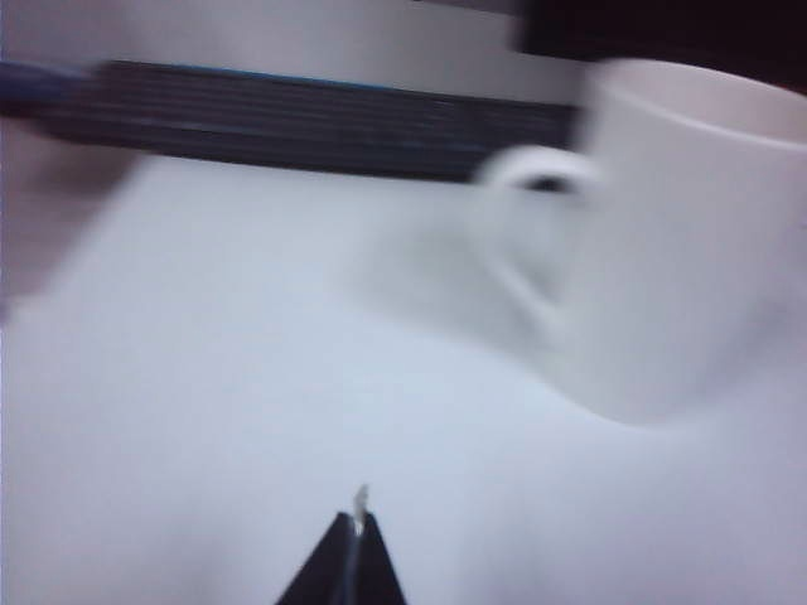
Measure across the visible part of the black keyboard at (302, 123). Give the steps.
Real size ≈ 29.7 cm
Opposite edges: (61, 98), (510, 145)
Size in pixels = √((510 − 61)² + (145 − 98)²) = 451 px
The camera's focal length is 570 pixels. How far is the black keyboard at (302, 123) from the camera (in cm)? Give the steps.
Distance = focal length × real size / size in pixels = 570 × 29.7 / 451 = 37.5 cm
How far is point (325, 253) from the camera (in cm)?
30.7
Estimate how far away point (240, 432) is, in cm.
20.6
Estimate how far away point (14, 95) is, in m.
0.47
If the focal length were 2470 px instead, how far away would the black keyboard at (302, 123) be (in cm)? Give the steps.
Distance = focal length × real size / size in pixels = 2470 × 29.7 / 451 = 162.7 cm
